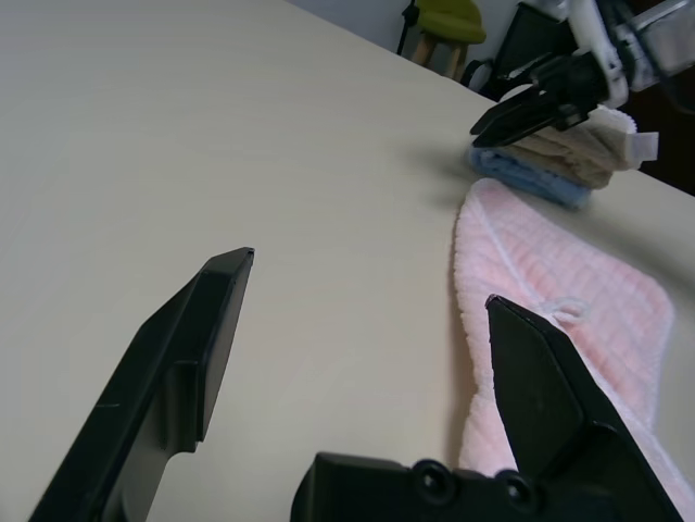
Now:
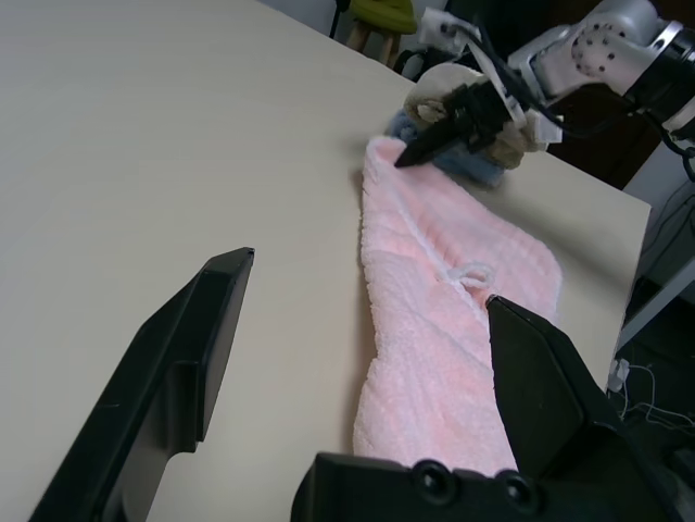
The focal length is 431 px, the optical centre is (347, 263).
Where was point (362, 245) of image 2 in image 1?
[454, 270]
